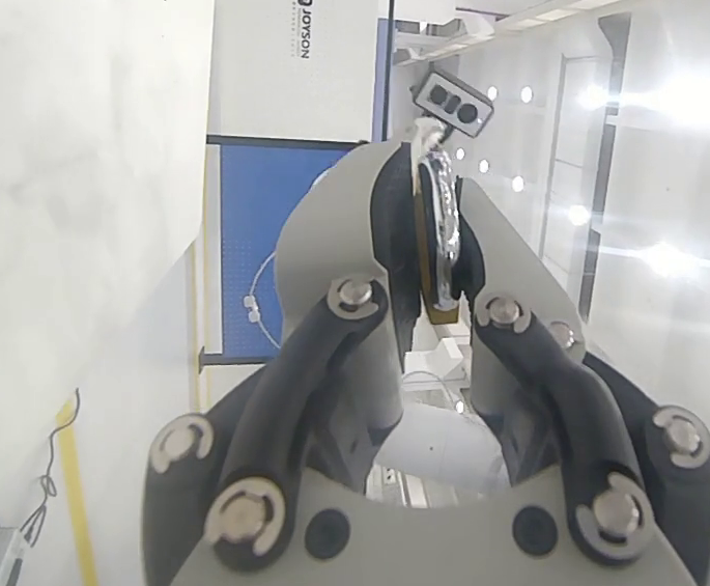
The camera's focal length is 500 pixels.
> Measure how far pixel x=11, y=299 and pixel x=307, y=481 are from each other. Measure in centimetres.
31.0 cm
> Need depth of pixel x=233, y=360 from the camera. Measure in centimetres.
391.8 cm
> Has pixel x=224, y=34 got more than 200 cm of space between it and the camera? Reply YES or NO.
YES
> Give the depth of pixel x=435, y=471 relative to the camera. Measure in centimetres.
67.3 cm
> Please estimate how far pixel x=186, y=478 lies from pixel x=233, y=360. Measure in centimetres.
395.5 cm
